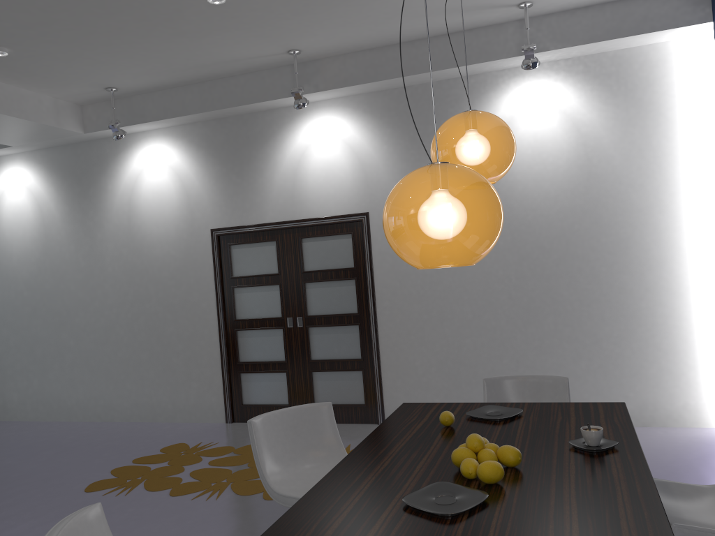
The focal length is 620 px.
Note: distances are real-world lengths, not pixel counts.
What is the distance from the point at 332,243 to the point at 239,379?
176 centimetres

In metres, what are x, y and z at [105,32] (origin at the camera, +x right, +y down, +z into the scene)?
(-1.94, -1.82, 4.78)

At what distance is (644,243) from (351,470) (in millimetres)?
3884

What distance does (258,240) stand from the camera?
252 inches

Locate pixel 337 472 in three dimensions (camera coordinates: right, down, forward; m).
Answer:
(-0.07, 0.77, 2.33)

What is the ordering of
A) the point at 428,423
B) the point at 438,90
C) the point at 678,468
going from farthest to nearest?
the point at 438,90 > the point at 678,468 > the point at 428,423

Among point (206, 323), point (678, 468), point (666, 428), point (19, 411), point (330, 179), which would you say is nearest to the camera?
point (678, 468)

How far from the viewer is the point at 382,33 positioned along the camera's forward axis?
526 cm

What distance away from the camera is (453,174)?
1.73 metres

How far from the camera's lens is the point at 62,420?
7.26 meters

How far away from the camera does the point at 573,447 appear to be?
2.40 meters

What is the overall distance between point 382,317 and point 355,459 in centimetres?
351

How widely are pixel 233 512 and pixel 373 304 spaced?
2.48 m

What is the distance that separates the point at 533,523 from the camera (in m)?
1.76

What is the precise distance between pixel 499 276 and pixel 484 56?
192 cm

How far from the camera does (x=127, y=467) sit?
5.22 m

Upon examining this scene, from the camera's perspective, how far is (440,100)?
18.8 feet

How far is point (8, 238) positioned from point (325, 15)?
5.02 m

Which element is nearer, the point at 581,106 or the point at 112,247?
the point at 581,106

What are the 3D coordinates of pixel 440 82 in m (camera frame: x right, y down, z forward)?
(0.77, -1.72, 5.72)

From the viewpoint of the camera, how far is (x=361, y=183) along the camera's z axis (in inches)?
236

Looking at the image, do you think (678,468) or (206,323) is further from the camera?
(206,323)

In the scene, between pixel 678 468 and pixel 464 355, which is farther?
pixel 464 355
